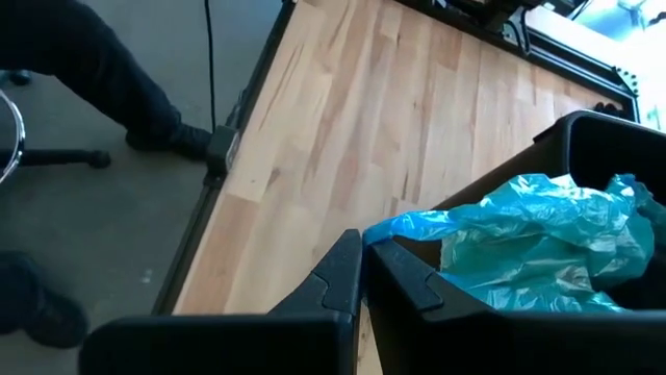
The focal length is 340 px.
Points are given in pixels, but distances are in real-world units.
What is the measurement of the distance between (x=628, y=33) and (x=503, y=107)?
111.95 inches

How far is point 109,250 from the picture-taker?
40.83 inches

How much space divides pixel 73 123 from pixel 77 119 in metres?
0.019

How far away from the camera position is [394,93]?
0.563m

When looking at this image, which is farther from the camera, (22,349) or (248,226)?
(22,349)

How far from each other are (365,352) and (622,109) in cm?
75.5

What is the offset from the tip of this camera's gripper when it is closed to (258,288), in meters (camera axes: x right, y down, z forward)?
(-0.101, 0.103, 0.297)

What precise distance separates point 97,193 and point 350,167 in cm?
98.4

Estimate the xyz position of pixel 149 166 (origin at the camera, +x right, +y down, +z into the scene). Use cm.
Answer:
(-63.3, -7.4, 115.2)

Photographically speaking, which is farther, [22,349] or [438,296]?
[22,349]

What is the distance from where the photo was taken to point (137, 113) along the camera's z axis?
903 millimetres

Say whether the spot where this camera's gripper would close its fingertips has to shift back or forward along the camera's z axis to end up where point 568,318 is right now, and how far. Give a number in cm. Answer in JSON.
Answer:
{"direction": "back", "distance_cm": 7.5}

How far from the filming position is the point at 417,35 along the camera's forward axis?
62.4 cm

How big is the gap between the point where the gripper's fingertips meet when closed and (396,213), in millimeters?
392

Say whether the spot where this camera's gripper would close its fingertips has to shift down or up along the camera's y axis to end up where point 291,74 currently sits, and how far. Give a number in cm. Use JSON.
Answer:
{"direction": "up", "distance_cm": 19.3}

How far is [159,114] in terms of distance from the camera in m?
0.973

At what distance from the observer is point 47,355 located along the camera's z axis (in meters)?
0.915

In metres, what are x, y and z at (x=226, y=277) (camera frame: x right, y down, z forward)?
(-0.127, 0.107, 0.399)

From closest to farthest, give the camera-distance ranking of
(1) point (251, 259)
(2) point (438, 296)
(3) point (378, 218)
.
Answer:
1. (2) point (438, 296)
2. (1) point (251, 259)
3. (3) point (378, 218)

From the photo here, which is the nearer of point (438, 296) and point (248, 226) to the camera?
point (438, 296)

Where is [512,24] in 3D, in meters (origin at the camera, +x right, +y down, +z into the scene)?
(0.356, -0.323, 0.661)

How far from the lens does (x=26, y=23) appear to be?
604 mm

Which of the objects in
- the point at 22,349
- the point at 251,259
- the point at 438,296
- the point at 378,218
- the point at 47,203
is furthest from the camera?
the point at 47,203

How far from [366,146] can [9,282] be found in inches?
33.53

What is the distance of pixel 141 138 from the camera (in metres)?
1.056

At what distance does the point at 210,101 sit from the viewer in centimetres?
128.3

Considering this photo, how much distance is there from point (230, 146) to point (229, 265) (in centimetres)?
14.2
